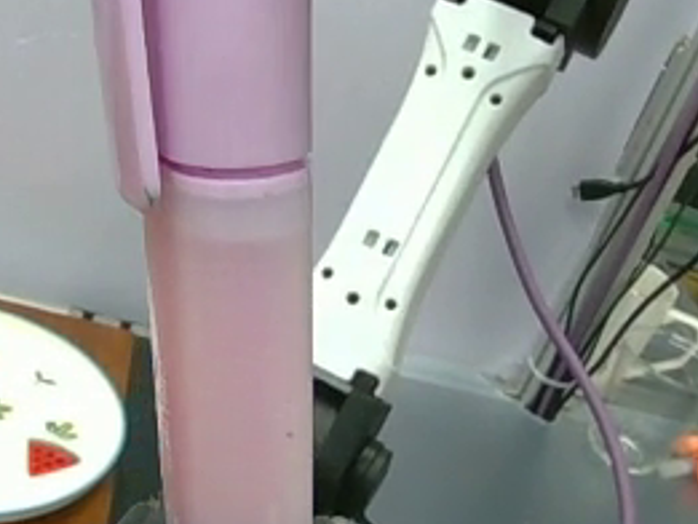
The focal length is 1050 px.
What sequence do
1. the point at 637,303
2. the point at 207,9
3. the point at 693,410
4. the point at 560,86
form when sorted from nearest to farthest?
the point at 207,9 < the point at 560,86 < the point at 637,303 < the point at 693,410

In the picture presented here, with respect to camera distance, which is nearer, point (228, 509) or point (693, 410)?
point (228, 509)

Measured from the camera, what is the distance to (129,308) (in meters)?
0.829

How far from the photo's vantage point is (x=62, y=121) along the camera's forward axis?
2.473 ft

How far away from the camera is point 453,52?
50.6 centimetres

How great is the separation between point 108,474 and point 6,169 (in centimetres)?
26.9

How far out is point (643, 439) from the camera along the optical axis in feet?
2.851

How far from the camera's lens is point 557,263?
33.01 inches

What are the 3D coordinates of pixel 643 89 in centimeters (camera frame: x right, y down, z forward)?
(21.3, -12.3, 78.0)

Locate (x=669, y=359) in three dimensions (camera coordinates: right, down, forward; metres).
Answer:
(0.272, 0.084, 0.892)

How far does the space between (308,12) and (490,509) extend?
2.160 ft

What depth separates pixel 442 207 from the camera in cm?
49.9

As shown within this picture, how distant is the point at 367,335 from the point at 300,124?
0.400 meters

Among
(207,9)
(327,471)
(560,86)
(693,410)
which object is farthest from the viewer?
(693,410)

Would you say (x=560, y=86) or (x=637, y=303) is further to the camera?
(x=637, y=303)

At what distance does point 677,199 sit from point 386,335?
0.401m

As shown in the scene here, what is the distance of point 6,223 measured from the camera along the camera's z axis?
30.98 inches

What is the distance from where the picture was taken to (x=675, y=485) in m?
0.832

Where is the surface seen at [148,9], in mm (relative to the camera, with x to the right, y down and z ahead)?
(-18, -22, 92)

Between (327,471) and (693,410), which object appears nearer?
(327,471)

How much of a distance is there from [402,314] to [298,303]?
15.51 inches

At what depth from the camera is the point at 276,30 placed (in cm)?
9.4

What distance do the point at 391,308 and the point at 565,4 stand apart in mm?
160
